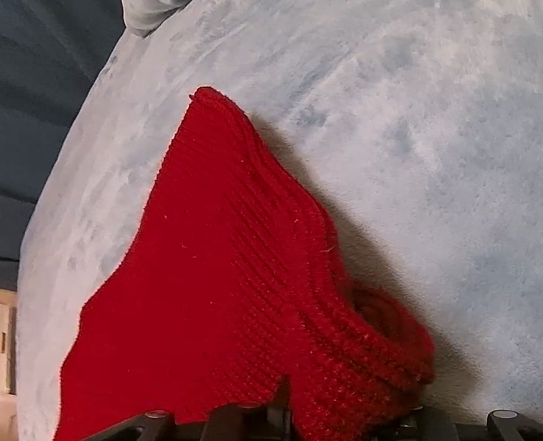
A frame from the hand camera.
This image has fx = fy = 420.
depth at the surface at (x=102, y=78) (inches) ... 43.5
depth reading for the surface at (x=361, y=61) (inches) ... 9.9
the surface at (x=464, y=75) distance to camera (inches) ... 7.4
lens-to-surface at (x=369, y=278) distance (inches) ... 7.3
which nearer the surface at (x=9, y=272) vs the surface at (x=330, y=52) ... surface at (x=330, y=52)
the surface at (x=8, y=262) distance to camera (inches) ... 50.4
